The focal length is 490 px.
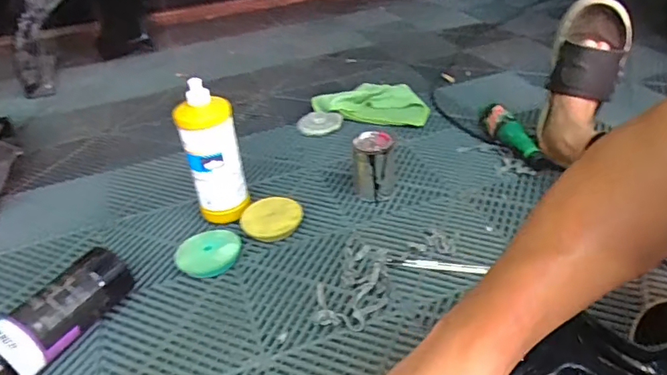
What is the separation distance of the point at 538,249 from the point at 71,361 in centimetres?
59.9

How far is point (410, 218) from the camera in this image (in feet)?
2.65

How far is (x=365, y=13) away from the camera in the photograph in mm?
1636

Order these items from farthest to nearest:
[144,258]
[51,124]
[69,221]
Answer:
[51,124], [69,221], [144,258]

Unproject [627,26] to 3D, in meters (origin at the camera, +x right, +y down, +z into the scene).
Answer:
(0.472, -0.259, 0.788)

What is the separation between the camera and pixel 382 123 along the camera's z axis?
105.3 centimetres

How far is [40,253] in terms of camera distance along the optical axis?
2.678 feet

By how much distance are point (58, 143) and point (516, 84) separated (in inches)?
42.63

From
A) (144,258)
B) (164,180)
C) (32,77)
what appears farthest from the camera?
(32,77)

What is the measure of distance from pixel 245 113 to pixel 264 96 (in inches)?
3.31

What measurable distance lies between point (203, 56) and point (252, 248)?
0.96 m

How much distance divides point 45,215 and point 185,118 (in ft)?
1.26

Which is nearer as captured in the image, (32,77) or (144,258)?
(144,258)

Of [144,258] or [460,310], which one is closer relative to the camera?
[460,310]

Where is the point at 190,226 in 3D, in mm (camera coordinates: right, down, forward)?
(-243, 66, 834)

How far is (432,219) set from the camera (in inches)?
31.33

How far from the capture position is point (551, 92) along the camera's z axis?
2.711ft

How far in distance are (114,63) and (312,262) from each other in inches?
46.70

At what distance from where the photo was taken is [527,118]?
101.2 cm

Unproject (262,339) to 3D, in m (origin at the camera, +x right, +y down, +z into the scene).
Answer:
(-0.093, 0.198, 0.637)

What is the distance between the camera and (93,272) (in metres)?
0.66

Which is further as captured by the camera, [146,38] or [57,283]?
[146,38]

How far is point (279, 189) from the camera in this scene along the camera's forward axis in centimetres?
89.6
